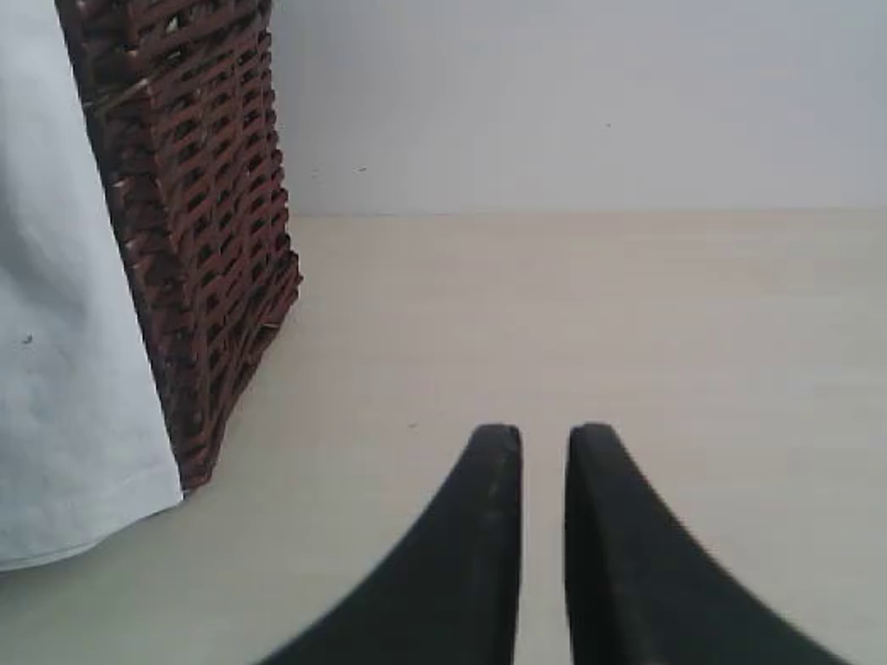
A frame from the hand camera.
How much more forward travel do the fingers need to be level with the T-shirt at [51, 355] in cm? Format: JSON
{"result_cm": 17.5}
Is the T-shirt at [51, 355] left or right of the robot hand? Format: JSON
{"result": "left"}
